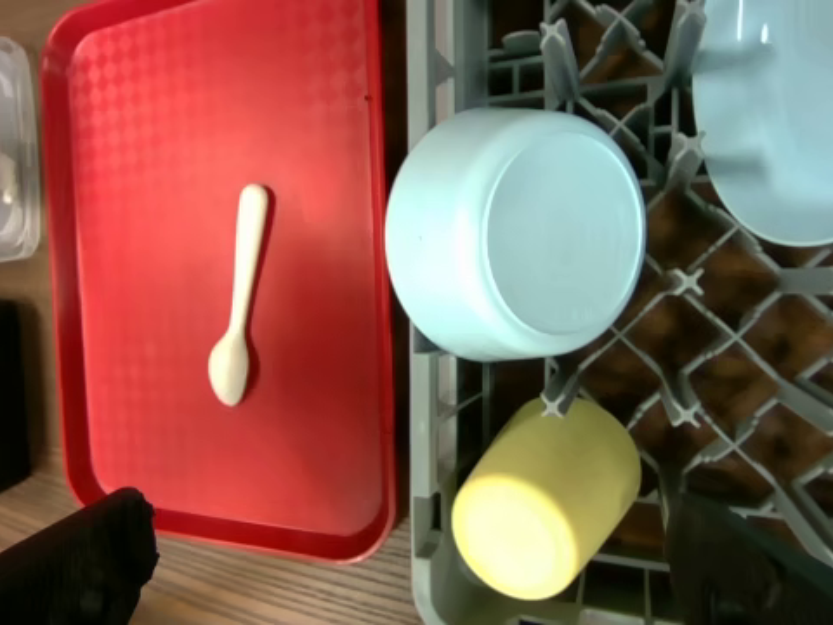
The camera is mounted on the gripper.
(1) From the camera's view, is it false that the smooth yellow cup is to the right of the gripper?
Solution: no
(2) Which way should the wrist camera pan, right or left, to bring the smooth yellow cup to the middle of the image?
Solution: right
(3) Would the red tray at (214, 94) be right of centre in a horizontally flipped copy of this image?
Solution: yes
